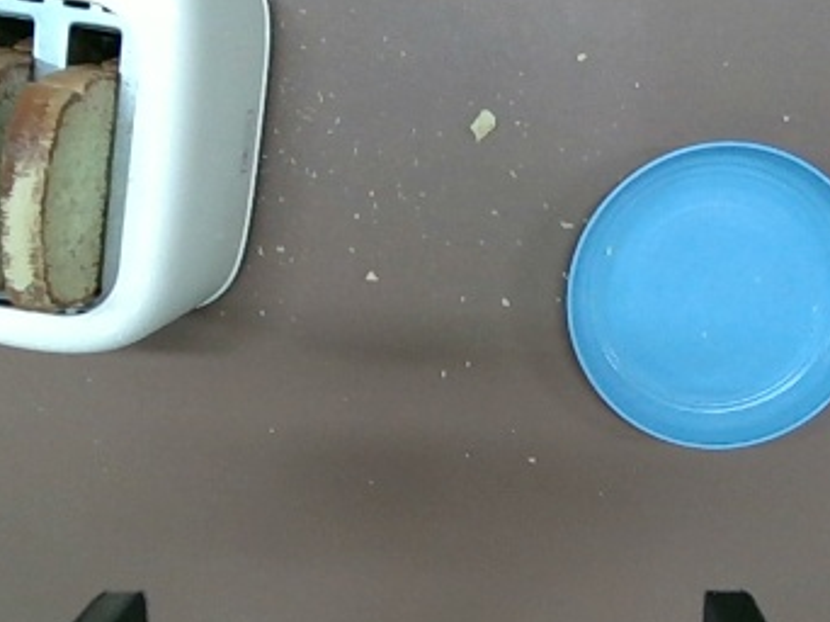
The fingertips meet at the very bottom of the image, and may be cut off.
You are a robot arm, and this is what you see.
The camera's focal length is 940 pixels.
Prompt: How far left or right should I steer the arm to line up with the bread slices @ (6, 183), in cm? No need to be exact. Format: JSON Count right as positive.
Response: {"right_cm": -18}

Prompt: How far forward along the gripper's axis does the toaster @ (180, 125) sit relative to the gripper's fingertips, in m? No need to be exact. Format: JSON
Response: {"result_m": 0.30}

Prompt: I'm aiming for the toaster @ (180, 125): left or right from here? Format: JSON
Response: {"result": "left"}

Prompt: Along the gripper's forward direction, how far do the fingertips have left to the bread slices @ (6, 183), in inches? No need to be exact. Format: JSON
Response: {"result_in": 9}

